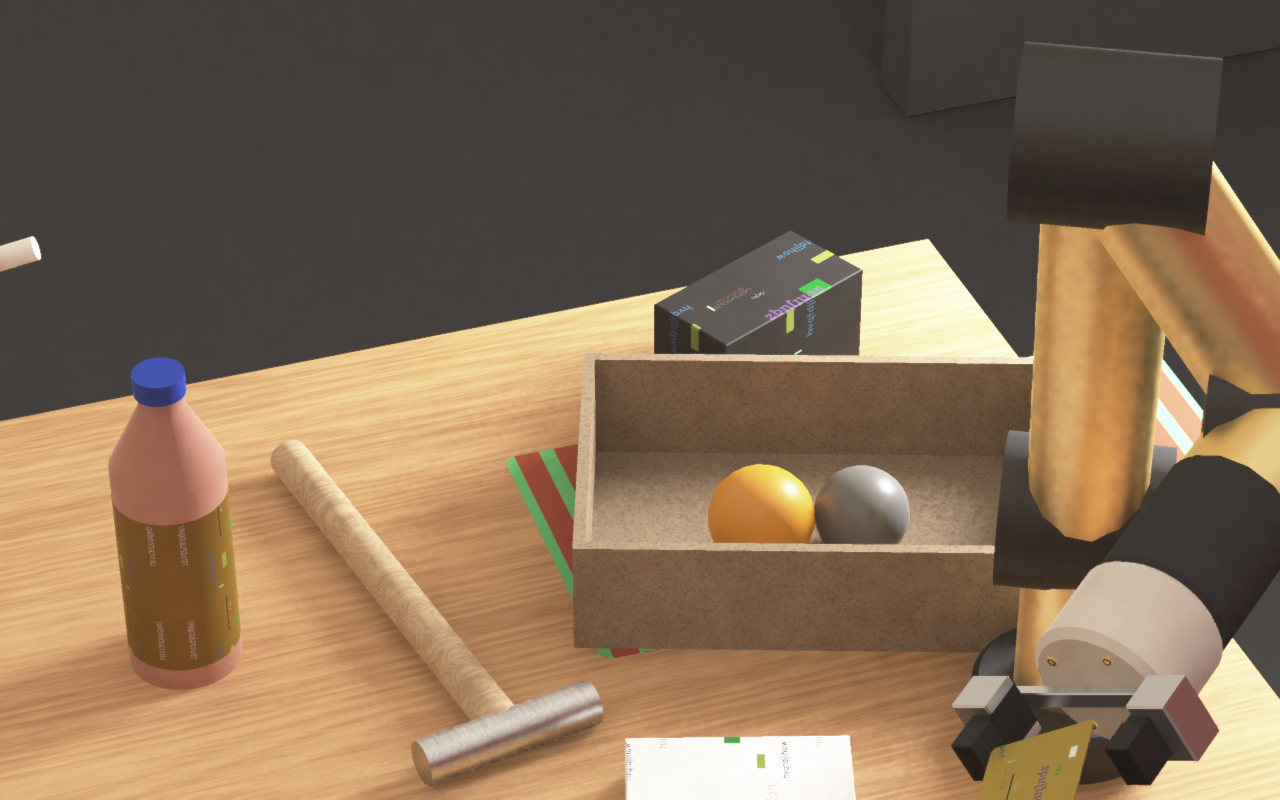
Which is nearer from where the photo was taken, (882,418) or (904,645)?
(904,645)

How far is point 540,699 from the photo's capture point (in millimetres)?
2008

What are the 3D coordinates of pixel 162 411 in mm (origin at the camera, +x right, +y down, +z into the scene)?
(-268, 6, 1964)

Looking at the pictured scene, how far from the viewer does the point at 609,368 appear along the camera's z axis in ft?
7.226

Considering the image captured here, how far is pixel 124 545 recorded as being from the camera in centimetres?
200.8

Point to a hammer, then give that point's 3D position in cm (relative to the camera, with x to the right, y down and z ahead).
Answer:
(435, 641), at (-12.0, 14.2, 205.4)

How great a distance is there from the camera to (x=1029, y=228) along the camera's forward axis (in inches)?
157.73

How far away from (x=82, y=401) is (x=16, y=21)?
2.765 ft

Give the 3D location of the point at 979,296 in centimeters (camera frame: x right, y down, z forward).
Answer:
(37.8, -11.5, 389.3)

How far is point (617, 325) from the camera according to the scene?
7.753 feet

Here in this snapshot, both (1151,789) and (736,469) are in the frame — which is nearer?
(1151,789)

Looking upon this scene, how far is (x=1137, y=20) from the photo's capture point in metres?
4.237

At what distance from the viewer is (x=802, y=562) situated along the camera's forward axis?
204.5 cm

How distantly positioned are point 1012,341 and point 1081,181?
2.201 metres

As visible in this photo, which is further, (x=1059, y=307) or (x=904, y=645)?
(x=904, y=645)

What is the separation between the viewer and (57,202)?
4056 millimetres

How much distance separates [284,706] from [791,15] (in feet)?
8.167

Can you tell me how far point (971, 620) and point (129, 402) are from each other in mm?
590
